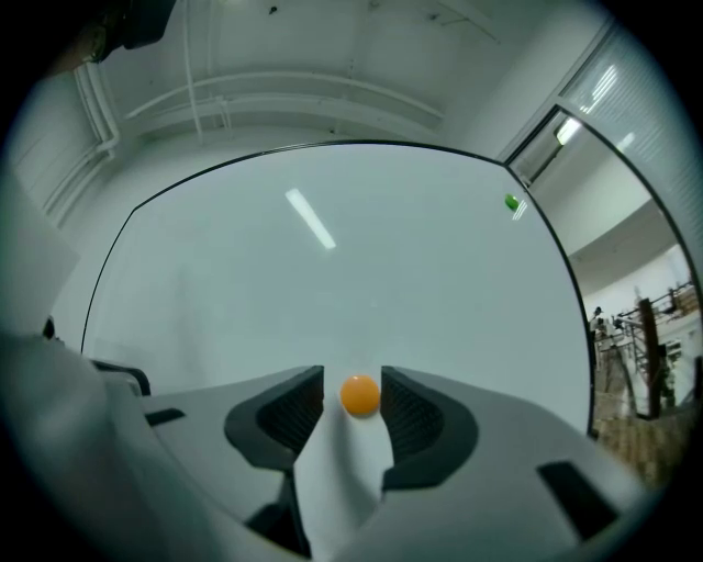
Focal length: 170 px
[request] Distance of the whiteboard at (330, 273) from the lens?
(1) 2.7 cm
(2) 16.2 cm
(3) 8.9 cm
(4) 4.9 cm
[reply] 2
[request] Is the spot at (285, 243) further back in the scene than the spot at (291, 296)?
(1) Yes
(2) No
[reply] 1
[request] What is the distance between the camera and the spot at (236, 344)?
(1) 13.5 cm
(2) 23.6 cm
[reply] 1
[request] What is the Euclidean distance between the spot at (285, 243) and the spot at (236, 344)?
(1) 25.4 cm
(2) 11.8 cm
[reply] 2
[request] Out of the spot at (506, 290) and the spot at (398, 172), which one is the farther away?
(1) the spot at (506, 290)
(2) the spot at (398, 172)
[reply] 2
[request] Of the spot at (319, 285) and the spot at (371, 422), which has the smaller depth?
(1) the spot at (371, 422)
(2) the spot at (319, 285)
[reply] 1
[request] What's the spatial distance between the whiteboard at (330, 273) and the spot at (398, 172)?
(1) 5.5 cm
(2) 10.6 cm
(3) 20.3 cm
(4) 38.9 cm
[reply] 3
